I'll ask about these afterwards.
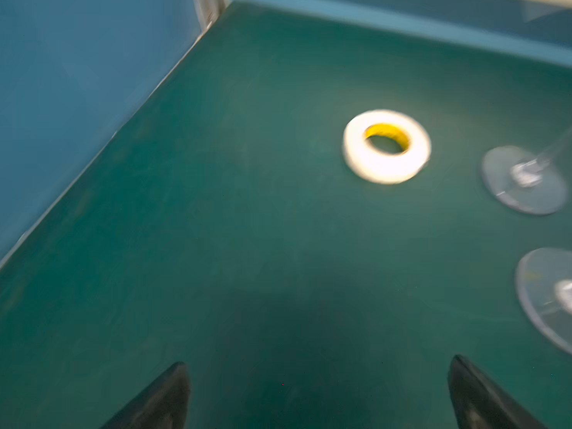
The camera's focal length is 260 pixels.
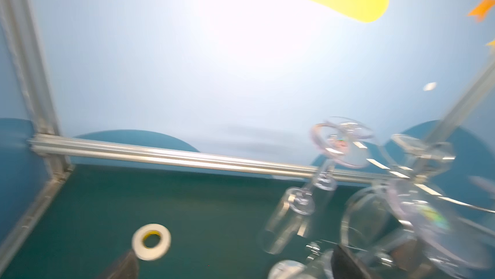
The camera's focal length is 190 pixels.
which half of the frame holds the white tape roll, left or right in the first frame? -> Right
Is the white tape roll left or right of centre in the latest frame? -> Left
